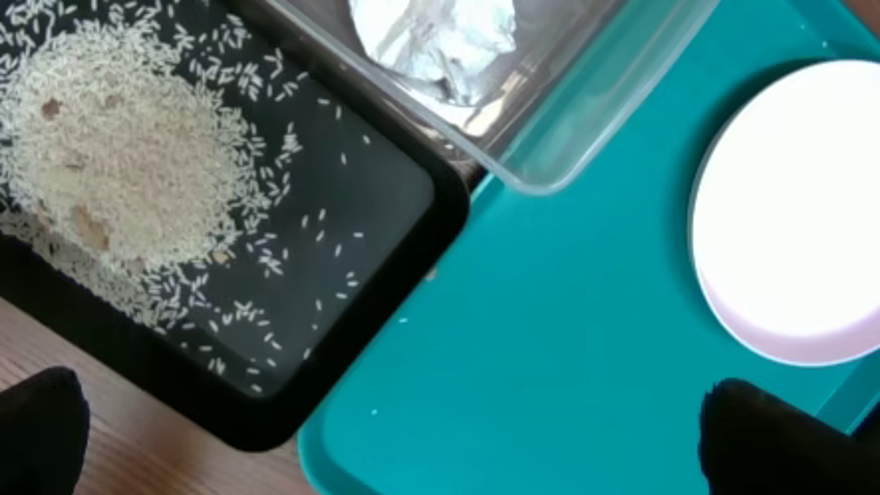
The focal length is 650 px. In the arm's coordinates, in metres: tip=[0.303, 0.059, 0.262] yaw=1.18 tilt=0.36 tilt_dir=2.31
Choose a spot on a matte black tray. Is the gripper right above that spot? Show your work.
Matte black tray: pixel (392, 195)
Going straight down, the gripper lands at: (318, 175)
Offset right in the picture ≈ 0.040 m
Offset up in the picture ≈ -0.011 m
Picture right, in the arm's axes = (cos(yaw), sin(yaw)) = (cos(1.18), sin(1.18)) = (0.381, 0.925)
Picture up, in the arm's axes = (-sin(yaw), cos(yaw)) = (-0.925, 0.381)
Move = offset right × picture right + offset up × picture up = 0.040 × (0.381, 0.925) + (-0.011) × (-0.925, 0.381) = (0.025, 0.033) m
Target = tip + move = (0.303, 0.059) + (0.025, 0.033) = (0.328, 0.092) m
Distance to move = √(0.025² + 0.033²) = 0.041 m
Lined up (within 0.02 m)? 0.041 ≥ 0.02, so no
